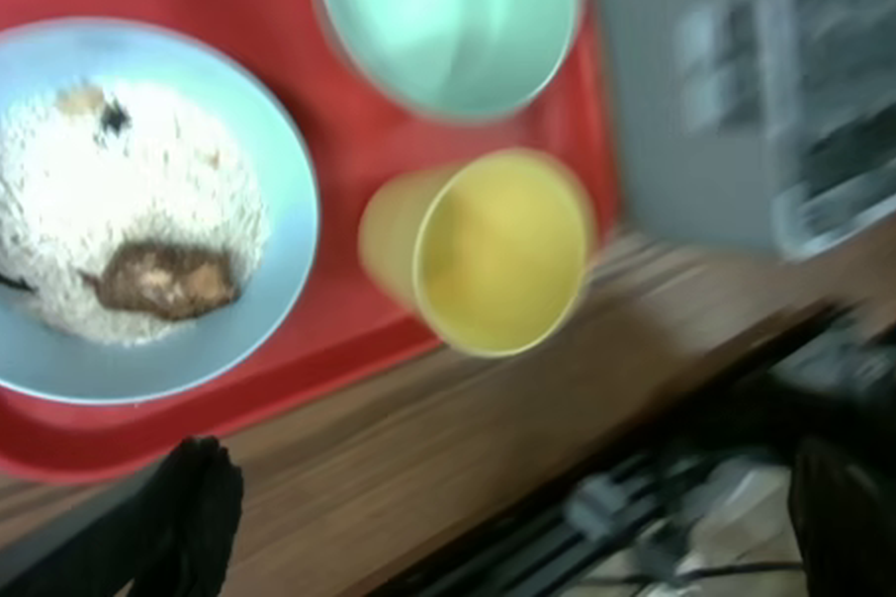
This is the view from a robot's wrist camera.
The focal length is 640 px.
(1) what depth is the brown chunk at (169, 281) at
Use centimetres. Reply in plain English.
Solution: Seen from the camera, the brown chunk at (169, 281) lies at a depth of 23.0 cm.
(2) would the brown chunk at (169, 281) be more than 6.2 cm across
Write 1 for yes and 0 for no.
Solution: 0
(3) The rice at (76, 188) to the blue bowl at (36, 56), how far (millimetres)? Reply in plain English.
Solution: distance from the rice at (76, 188) to the blue bowl at (36, 56) is roughly 48 mm
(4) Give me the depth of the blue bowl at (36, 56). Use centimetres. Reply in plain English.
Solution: The blue bowl at (36, 56) sits 20.2 cm from the camera.
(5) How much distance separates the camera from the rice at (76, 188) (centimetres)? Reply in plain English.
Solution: From where the picture was taken, the rice at (76, 188) is about 22.8 cm away.
